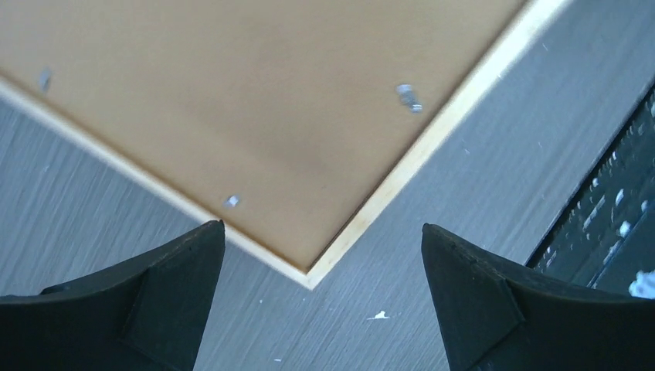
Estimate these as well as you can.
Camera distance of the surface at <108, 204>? Roughly 340 mm.
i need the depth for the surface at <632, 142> Roughly 327 mm.
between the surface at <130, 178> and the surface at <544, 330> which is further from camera The surface at <130, 178>.
